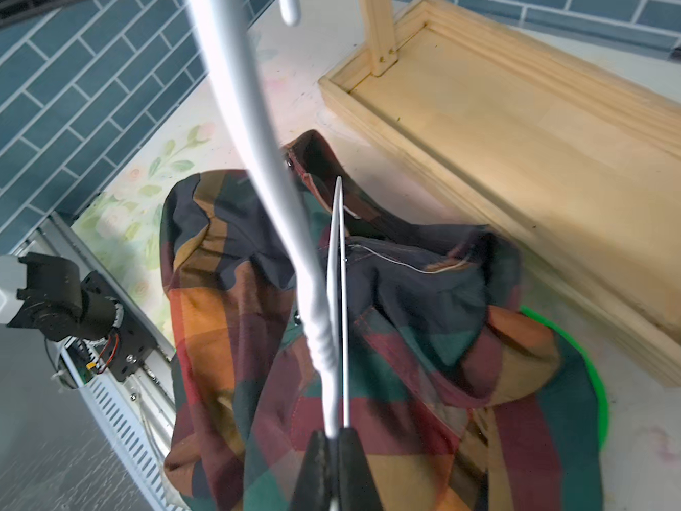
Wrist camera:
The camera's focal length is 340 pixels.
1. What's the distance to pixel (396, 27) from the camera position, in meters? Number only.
0.571
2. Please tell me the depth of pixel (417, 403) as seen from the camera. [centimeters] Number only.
25.5
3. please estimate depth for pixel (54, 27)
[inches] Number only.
20.9
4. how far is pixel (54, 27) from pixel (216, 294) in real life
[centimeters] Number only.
56.6
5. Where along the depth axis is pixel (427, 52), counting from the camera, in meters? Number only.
0.584
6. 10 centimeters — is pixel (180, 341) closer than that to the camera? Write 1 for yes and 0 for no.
0
